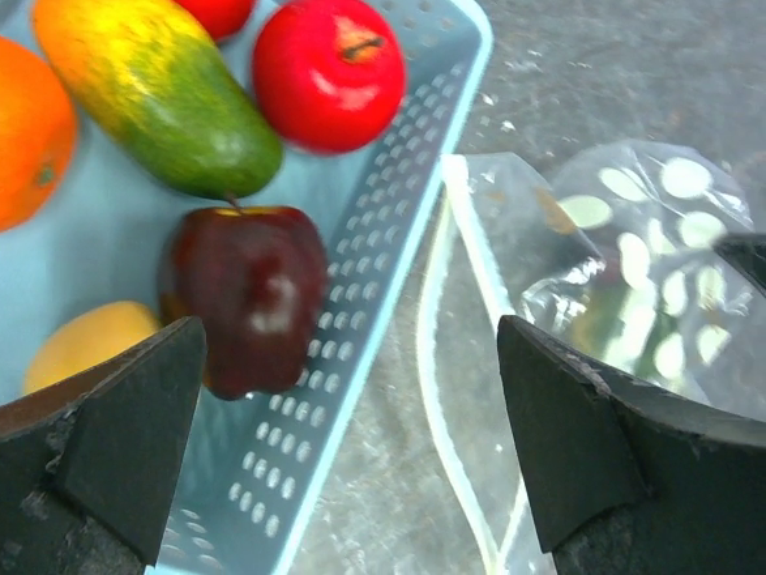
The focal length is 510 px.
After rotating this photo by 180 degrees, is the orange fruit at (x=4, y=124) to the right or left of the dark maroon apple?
right
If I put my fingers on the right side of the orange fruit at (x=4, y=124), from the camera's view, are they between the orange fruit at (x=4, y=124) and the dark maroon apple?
yes
